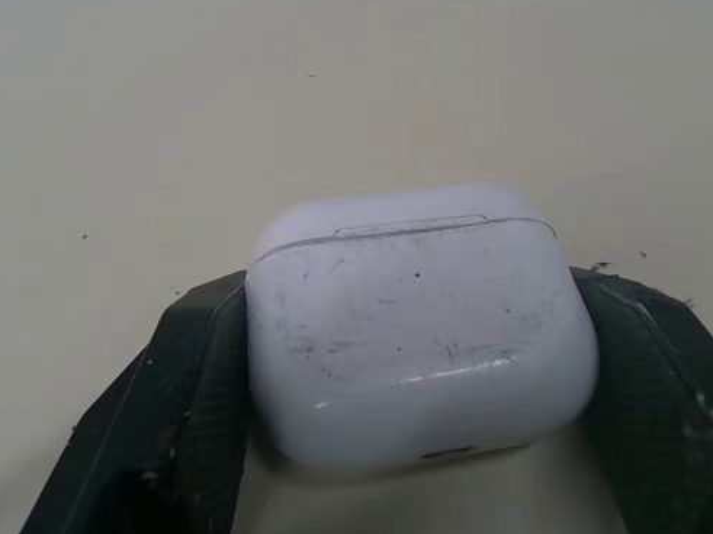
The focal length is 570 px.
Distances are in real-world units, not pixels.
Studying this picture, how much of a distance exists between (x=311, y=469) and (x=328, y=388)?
2.3 cm

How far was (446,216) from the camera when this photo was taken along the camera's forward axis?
0.292 ft

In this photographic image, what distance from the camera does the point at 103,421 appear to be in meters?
0.064

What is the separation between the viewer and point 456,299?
80mm

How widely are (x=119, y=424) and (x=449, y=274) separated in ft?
0.153

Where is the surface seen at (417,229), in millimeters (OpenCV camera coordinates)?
(9, -6, 88)

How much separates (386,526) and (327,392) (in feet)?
0.090

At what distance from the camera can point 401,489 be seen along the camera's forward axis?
0.090 m

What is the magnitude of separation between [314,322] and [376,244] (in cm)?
1.6

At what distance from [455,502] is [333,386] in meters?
0.031

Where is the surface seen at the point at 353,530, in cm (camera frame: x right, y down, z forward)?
(0.0, 3.9, 8.7)

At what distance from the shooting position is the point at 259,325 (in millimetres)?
82

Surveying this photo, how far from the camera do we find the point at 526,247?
3.41 inches

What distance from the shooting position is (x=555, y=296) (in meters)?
0.083

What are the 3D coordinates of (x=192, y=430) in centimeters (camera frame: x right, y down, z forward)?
(-1.8, 1.8, 6.4)

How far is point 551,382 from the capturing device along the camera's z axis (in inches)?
3.02

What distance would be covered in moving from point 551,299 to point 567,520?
1.35 inches

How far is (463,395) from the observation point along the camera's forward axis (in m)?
0.074
